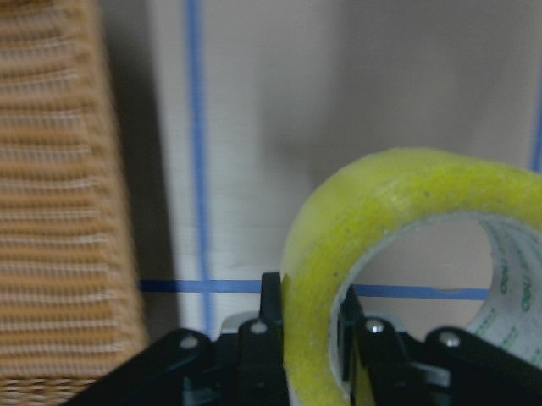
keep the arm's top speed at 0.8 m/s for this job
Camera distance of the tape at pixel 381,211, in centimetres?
11.3 centimeters.
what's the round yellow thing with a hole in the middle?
a roll of tape
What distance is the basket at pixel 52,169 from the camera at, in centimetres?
27.1 centimeters.
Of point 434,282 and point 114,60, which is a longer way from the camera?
Point 434,282.
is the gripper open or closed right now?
it's mostly closed, with its fingers gripping the edge of something.
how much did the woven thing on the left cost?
can't tell its price from a photo.
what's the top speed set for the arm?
0.8 m/s
